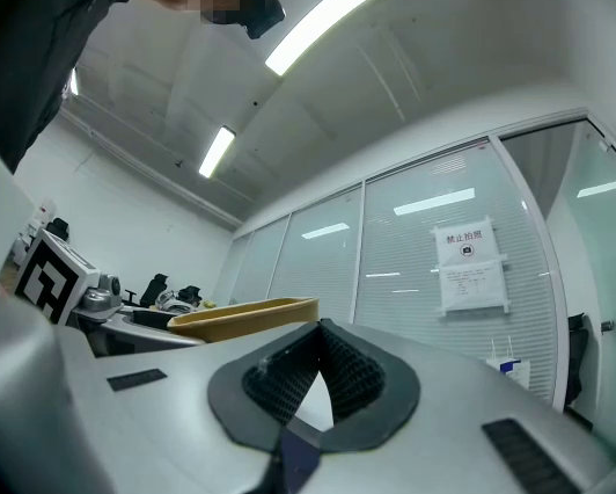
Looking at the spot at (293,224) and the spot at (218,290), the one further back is the spot at (218,290).
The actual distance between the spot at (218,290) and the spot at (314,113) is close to 349 cm.
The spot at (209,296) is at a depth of 340 cm.
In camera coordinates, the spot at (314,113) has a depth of 205 cm.
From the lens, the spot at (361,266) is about 117 cm away.
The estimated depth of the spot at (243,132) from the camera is 254 cm.
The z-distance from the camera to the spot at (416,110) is 133 cm.
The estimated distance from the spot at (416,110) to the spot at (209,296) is 452 cm.
